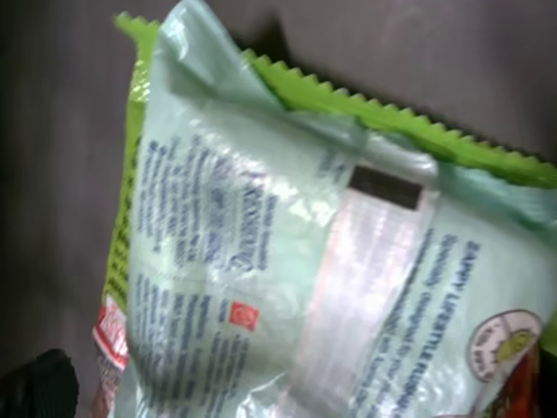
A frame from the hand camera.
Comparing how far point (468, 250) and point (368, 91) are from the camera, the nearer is point (468, 250).
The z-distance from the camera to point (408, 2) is 7.9 centimeters.
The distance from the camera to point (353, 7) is 8.3 centimeters.
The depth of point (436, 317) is 6.5 centimeters.
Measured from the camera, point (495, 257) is 6.2 centimeters away.
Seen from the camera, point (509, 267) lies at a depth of 6.2 centimeters.
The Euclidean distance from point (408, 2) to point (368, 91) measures 1.7 centimeters.
